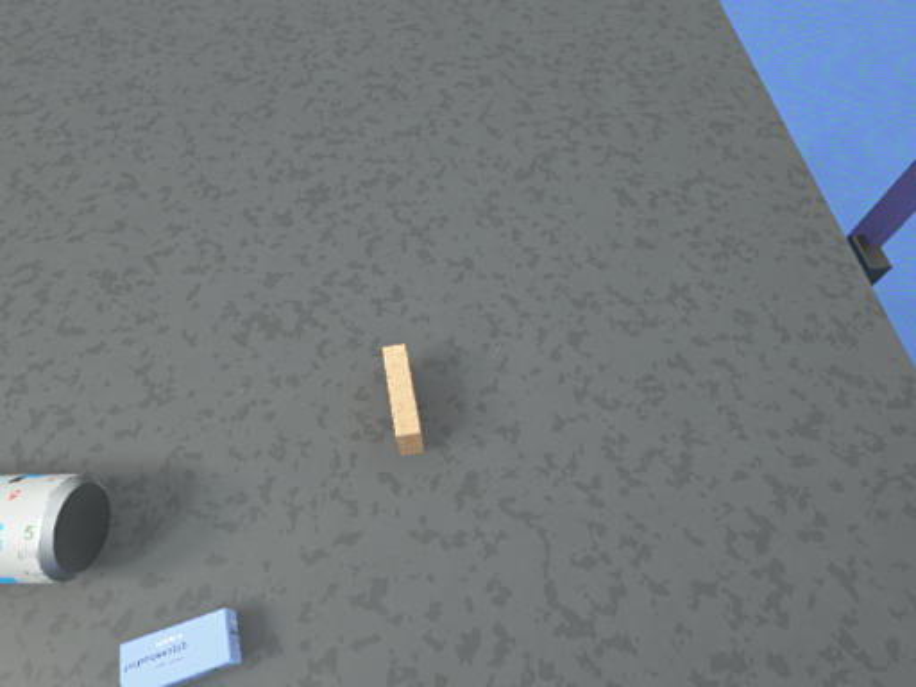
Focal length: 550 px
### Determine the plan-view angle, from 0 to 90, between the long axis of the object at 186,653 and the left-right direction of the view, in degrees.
19 deg

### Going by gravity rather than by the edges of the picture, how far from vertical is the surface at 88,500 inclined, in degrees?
0 deg

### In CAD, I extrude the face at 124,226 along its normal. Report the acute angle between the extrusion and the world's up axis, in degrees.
0 deg

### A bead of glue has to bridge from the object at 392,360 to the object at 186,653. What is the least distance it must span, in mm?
118 millimetres

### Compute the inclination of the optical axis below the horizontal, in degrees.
59 deg

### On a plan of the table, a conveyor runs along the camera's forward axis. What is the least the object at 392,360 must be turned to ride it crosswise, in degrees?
79 deg

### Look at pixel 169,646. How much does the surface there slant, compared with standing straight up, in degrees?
90 deg

